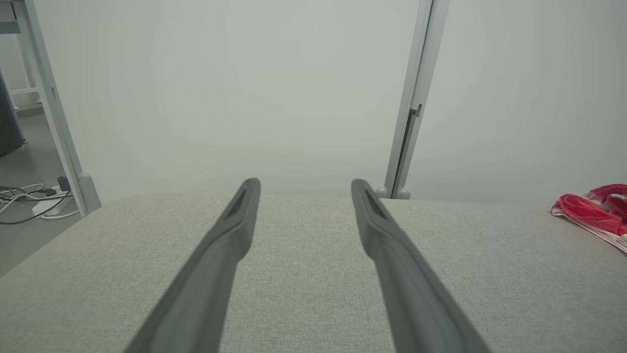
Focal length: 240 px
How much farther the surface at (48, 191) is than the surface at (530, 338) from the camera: 0.88 m.
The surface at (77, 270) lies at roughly 0.28 m from the camera.
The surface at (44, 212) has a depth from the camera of 1.02 m.
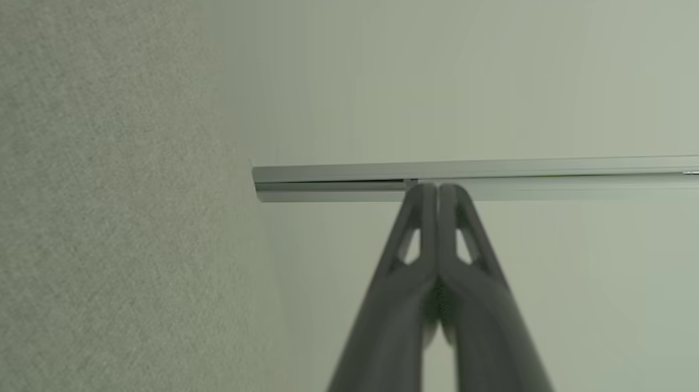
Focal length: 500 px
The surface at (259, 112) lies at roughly 0.75 m from the camera.
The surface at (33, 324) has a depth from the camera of 0.22 m.
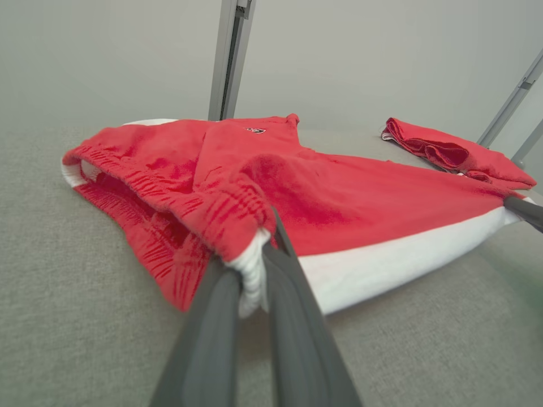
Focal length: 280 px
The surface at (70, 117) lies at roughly 0.54 m from the camera.
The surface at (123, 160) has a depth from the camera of 0.19 m.
